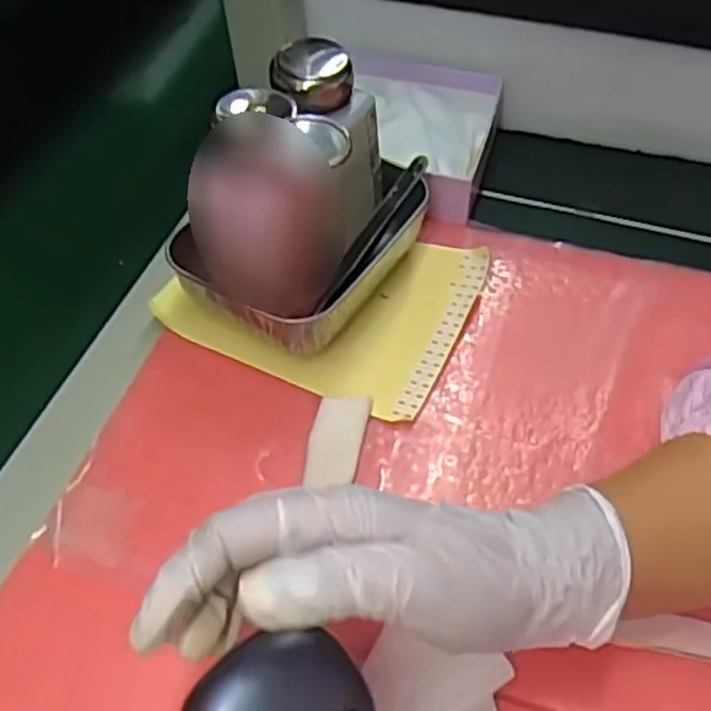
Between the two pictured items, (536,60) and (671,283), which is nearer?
(671,283)

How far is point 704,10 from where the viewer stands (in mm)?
449

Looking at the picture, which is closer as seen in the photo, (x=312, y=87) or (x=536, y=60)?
(x=312, y=87)

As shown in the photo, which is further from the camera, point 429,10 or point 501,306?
point 429,10

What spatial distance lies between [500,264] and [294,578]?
0.286 metres

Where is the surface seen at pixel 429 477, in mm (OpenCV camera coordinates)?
(35, 58, 376)

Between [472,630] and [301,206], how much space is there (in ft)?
0.622

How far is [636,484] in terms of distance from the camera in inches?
12.35

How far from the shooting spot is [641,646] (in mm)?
329

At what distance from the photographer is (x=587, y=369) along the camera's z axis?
413 mm

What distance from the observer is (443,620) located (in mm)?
240

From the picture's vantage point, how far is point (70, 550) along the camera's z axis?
363 millimetres

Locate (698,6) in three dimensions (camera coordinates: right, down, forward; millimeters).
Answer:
(202, -205, 448)

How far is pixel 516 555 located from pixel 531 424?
0.466ft

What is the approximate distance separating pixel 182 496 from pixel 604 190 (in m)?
0.375

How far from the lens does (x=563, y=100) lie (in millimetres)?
518

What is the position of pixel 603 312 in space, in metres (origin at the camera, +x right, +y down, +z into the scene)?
(0.142, -0.025, 0.444)

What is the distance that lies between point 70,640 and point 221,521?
0.129 meters

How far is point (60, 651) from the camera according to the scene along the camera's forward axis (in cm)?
33.9

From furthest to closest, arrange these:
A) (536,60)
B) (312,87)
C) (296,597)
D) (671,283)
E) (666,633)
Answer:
(536,60), (671,283), (312,87), (666,633), (296,597)

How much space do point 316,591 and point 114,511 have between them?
18.0cm

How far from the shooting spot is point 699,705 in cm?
31.6

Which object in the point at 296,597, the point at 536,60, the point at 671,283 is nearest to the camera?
the point at 296,597
